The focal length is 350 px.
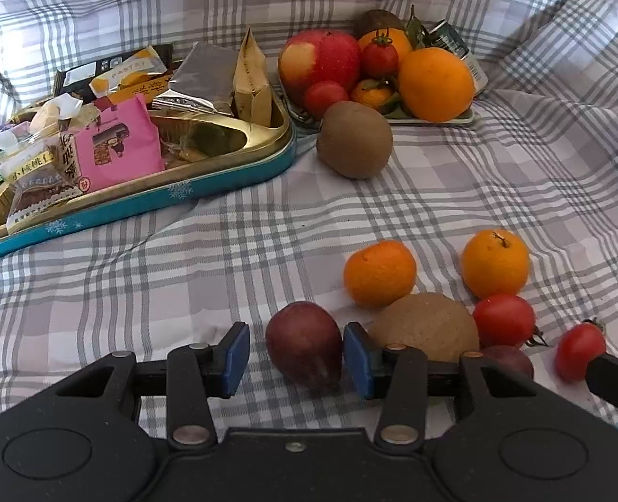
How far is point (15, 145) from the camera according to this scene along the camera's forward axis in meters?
0.213

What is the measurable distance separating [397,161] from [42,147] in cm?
28.3

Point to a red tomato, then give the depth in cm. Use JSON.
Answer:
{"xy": [504, 320], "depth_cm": 16.4}

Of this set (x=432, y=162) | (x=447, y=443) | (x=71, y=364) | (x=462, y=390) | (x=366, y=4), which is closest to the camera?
(x=447, y=443)

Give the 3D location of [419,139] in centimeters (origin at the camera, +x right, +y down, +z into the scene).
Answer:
(9.7, -9.7, 28.8)

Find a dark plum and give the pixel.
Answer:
(509, 359)

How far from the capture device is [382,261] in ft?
0.580

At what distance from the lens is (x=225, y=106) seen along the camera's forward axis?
252mm

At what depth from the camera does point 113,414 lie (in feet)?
0.196

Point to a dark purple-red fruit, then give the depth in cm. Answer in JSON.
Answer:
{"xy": [305, 342], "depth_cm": 14.1}

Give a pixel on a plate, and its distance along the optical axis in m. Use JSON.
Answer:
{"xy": [459, 119], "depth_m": 0.300}

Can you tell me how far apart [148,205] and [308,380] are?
163mm

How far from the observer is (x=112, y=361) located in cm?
8.5

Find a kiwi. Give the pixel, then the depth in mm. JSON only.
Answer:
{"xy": [426, 326], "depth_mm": 143}

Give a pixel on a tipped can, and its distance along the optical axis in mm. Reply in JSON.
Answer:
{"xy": [459, 49], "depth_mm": 340}

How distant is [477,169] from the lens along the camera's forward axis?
26.9 cm

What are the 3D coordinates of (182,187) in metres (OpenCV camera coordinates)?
(-0.085, -0.043, 0.225)

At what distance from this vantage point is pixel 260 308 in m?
0.195

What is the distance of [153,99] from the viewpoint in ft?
0.765

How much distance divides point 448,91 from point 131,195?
260mm

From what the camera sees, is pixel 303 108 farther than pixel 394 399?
Yes

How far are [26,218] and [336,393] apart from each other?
233 millimetres

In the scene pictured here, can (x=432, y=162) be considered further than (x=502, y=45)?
No
